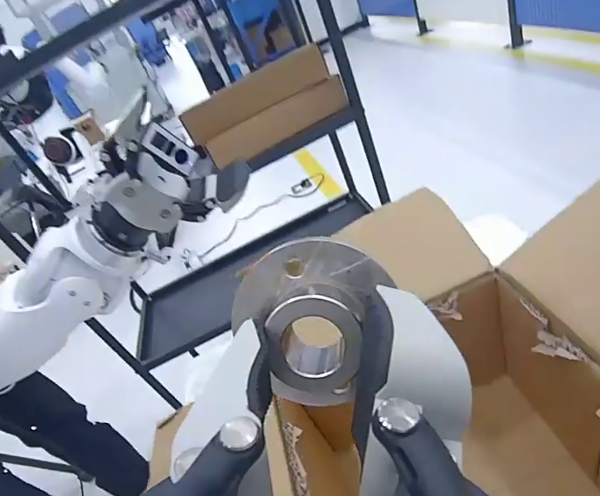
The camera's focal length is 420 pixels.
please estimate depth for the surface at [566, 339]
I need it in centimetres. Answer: 30.4
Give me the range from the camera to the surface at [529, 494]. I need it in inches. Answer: 13.8
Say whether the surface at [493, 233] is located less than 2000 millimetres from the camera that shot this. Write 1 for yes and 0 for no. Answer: 1
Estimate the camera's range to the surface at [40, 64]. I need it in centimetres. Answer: 75.1
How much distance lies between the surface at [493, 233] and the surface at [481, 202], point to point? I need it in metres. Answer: 1.183
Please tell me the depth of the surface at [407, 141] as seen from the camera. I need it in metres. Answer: 2.449
